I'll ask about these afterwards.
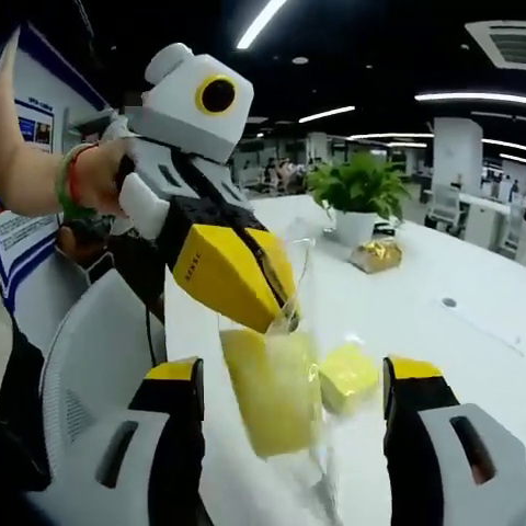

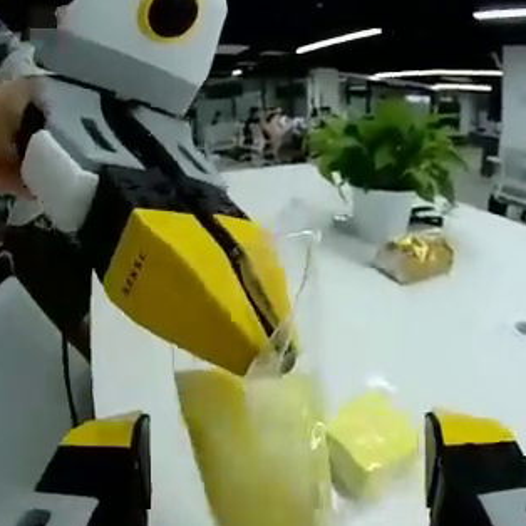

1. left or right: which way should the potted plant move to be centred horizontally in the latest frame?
left
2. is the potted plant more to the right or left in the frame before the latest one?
right
